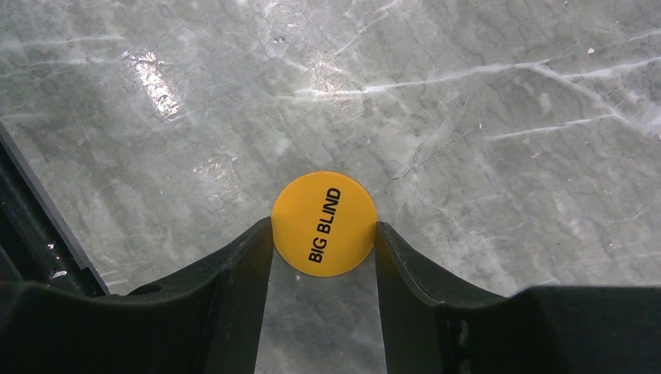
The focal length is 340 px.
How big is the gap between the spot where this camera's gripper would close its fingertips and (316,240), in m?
0.007

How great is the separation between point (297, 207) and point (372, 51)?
0.07 meters

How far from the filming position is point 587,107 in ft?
0.49

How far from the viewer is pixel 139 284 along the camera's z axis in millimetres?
156

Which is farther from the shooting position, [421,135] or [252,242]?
[421,135]

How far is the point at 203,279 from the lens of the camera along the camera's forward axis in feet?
0.27

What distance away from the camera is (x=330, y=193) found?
0.15 metres

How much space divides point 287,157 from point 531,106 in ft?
0.37

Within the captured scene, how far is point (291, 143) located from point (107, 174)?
0.274 ft

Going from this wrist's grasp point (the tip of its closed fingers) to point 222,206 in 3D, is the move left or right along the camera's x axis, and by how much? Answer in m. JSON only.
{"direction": "left", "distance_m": 0.046}

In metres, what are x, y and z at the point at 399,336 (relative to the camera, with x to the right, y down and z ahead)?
(0.016, 0.039, 0.087)

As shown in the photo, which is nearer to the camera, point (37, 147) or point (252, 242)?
point (252, 242)

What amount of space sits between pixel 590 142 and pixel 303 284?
0.15m

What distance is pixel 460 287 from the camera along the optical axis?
0.08m

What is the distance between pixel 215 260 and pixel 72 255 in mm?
105

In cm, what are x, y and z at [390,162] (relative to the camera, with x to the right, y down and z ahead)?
(2.4, -1.0, 15.2)

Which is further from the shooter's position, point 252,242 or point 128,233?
point 128,233

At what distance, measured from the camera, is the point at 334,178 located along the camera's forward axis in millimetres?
150

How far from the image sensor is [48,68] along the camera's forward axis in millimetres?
143

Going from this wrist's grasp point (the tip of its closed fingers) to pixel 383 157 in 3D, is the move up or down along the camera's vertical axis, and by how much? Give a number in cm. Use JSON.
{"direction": "up", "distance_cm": 3.1}

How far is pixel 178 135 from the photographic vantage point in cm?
14.8

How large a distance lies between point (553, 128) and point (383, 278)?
0.349 feet

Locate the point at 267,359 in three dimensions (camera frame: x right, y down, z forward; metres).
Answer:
(-0.033, 0.084, 0.162)

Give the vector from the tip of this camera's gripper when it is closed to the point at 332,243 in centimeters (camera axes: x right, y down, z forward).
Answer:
(0.4, 0.7, 0.2)

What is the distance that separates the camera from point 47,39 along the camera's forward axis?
14.2 centimetres
